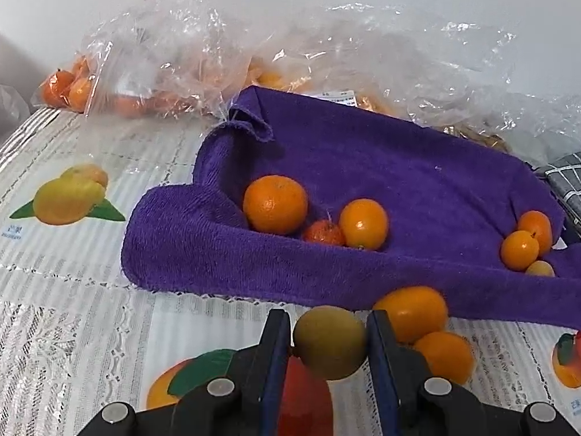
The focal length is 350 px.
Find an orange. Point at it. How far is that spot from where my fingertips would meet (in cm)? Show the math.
Where the fingertips would meet: pixel (328, 321), depth ≈ 13.1 cm
Orange: pixel (273, 198), depth ≈ 20.4 cm
Ahead = object depth - fingertip depth = 20.4 - 13.1 = 7.3 cm
Right of the fingertips ≈ -3.2 cm
Down from the fingertips ≈ -5.3 cm
Straight-line distance = √(ahead² + right² + down²) = √(7.3² + (-3.2)² + (-5.3)²) = 9.6 cm
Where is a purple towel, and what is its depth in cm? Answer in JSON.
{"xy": [452, 196], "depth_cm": 32.2}
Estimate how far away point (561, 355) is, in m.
0.207
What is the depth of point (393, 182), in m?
0.308
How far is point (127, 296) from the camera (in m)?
0.159
